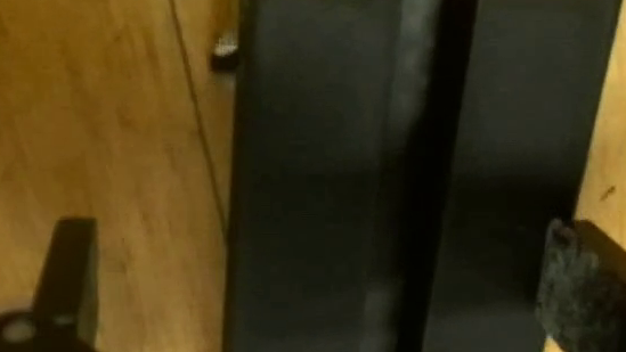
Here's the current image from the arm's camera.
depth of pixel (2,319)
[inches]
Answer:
4.4 inches, roughly.
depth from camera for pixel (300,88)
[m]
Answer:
0.148 metres or so.
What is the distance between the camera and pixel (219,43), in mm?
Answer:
Maybe 154 millimetres.
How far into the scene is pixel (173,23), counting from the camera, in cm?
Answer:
I'd say 15.0 centimetres.
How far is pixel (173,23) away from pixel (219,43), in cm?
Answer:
Roughly 0.9 centimetres in a straight line.
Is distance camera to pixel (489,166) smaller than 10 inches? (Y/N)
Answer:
Y.
